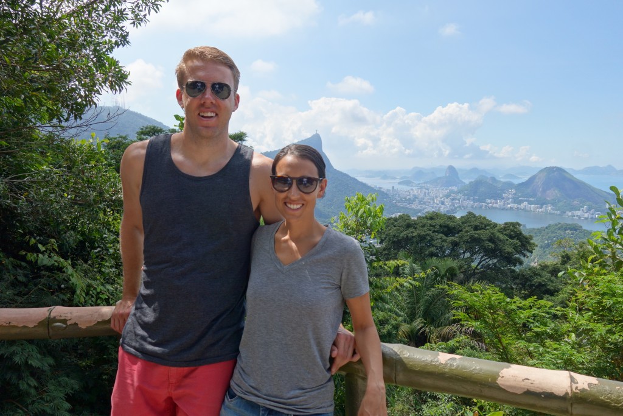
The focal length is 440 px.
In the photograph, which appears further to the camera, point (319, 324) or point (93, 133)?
point (93, 133)

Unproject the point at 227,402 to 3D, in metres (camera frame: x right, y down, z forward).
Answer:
(-0.23, 0.53, 1.19)

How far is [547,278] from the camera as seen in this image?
22.6 m

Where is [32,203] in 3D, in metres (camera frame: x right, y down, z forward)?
(-2.12, -0.03, 3.33)

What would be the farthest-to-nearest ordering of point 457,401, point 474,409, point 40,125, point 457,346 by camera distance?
1. point 457,346
2. point 457,401
3. point 474,409
4. point 40,125

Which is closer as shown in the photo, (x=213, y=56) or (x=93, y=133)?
(x=213, y=56)

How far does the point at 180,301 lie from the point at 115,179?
3.13 metres

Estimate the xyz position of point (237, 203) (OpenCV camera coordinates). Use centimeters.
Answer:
(-21, -1, 127)

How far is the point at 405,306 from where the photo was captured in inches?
578

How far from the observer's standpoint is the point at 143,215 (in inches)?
52.3

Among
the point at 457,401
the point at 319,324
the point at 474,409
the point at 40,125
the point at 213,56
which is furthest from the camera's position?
the point at 457,401

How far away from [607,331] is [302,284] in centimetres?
383

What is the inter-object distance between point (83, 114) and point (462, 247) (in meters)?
26.7

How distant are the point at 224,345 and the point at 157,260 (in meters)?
0.31

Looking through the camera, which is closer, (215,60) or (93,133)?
(215,60)

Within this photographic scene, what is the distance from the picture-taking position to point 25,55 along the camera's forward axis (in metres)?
3.20

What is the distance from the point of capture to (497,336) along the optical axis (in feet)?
19.7

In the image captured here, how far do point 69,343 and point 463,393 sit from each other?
281 cm

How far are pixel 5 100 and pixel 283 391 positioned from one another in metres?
3.00

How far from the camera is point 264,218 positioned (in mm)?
1371

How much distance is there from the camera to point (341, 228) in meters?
5.10

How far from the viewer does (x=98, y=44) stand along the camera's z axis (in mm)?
3982

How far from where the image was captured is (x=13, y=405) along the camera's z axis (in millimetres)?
2512
